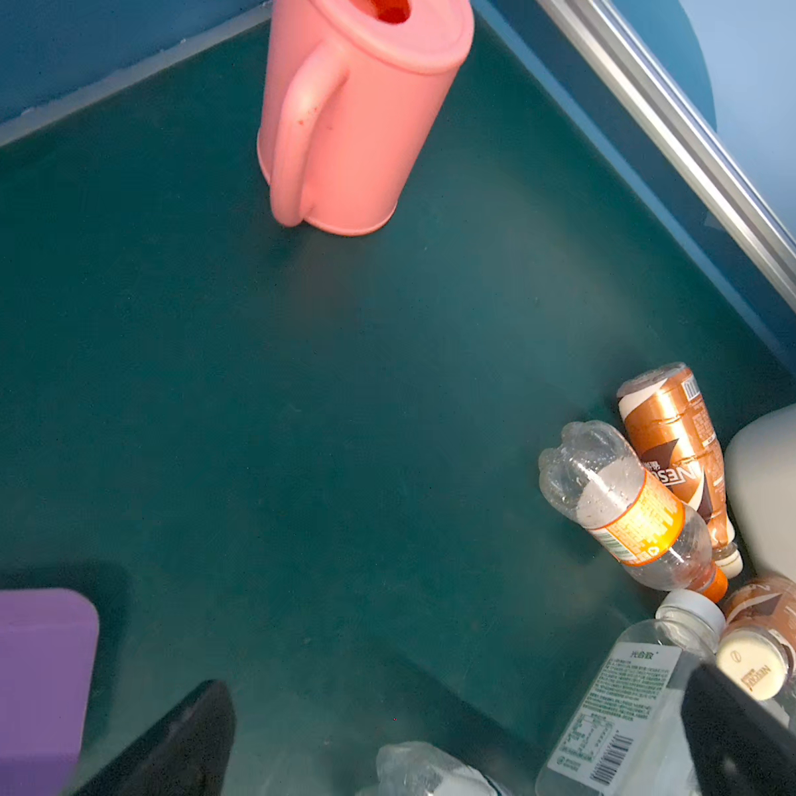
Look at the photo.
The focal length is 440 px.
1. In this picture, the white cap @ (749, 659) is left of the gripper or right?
right
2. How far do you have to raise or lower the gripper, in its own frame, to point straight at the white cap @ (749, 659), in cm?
13.0 down
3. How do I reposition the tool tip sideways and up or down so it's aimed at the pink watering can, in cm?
3.6 left / 13.7 up
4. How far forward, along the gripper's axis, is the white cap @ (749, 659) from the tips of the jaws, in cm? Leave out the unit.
10.5
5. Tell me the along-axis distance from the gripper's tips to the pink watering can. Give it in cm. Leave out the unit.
18.4
